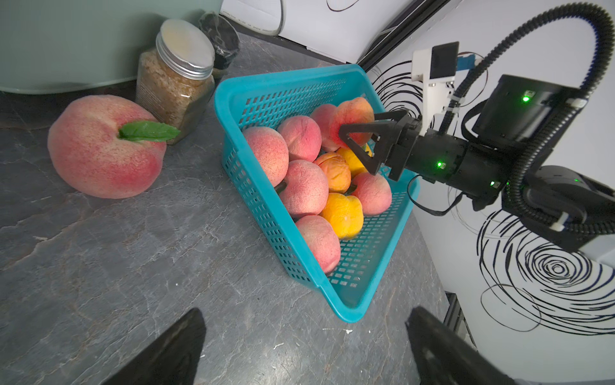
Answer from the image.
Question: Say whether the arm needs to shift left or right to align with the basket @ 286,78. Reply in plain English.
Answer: The side of the gripper that the basket @ 286,78 is on is the left.

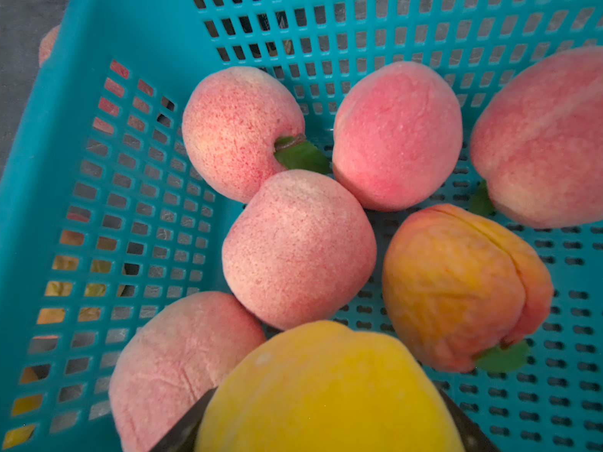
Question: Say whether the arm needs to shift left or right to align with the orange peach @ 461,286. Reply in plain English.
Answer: The side of the gripper that the orange peach @ 461,286 is on is the right.

